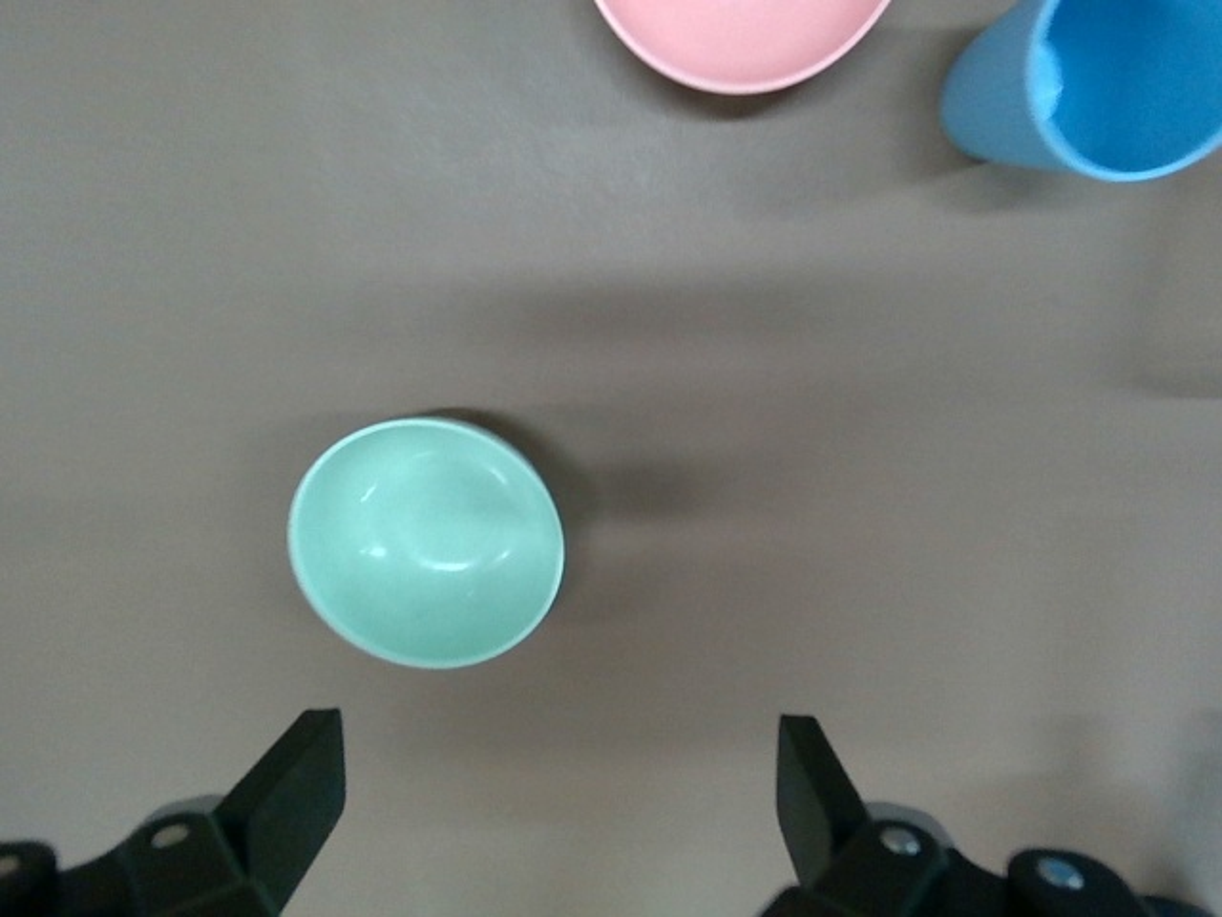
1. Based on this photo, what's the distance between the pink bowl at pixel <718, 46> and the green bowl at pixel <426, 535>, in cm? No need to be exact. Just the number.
28
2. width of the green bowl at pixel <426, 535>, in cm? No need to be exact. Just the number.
14
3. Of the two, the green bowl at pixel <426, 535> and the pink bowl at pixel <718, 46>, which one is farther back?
green bowl
